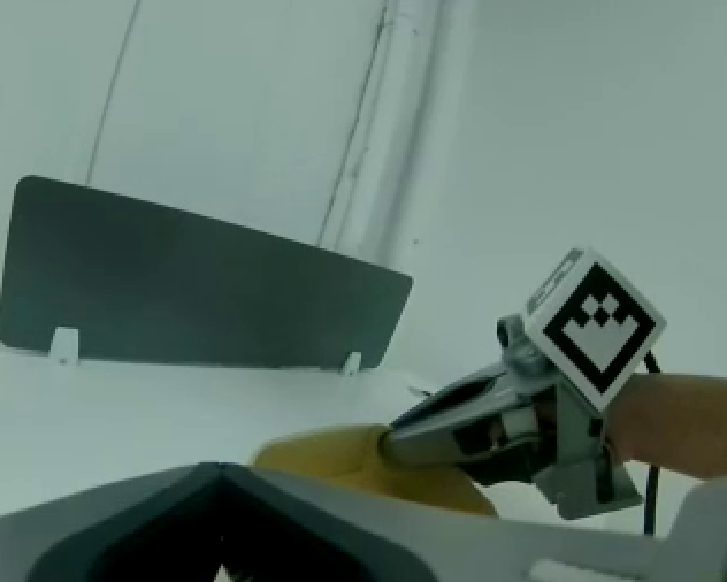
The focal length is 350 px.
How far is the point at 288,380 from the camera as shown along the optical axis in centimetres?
64.7

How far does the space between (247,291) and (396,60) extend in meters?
0.592

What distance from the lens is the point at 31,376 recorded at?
0.289m

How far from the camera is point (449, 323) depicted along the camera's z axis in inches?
39.21

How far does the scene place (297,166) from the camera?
697 mm

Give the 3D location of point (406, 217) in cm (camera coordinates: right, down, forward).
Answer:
(10.9, -18.1, 90.2)

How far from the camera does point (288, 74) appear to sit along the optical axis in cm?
62.0

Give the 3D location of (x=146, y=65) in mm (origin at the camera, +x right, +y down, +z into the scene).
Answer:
(-309, -370, 416)

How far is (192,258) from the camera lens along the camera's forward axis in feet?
1.477

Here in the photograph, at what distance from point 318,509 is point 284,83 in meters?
0.721

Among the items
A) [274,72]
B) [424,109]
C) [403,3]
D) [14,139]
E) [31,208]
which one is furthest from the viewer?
[424,109]

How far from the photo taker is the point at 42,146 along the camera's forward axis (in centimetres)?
32.9

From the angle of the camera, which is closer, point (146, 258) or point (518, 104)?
point (146, 258)

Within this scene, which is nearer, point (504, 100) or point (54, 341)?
point (54, 341)

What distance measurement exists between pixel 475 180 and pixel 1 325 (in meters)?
1.086

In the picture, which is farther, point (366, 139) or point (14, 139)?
point (366, 139)

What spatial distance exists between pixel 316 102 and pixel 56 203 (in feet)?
1.834

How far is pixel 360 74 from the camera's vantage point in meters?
0.758

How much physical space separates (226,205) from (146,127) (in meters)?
0.204

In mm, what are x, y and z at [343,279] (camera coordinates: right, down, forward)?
(-37, -22, 696)

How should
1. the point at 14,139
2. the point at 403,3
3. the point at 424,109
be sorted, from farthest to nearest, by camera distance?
1. the point at 424,109
2. the point at 403,3
3. the point at 14,139

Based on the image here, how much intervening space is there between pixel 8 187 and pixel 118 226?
0.201 meters

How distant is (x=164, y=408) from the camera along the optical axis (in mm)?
387
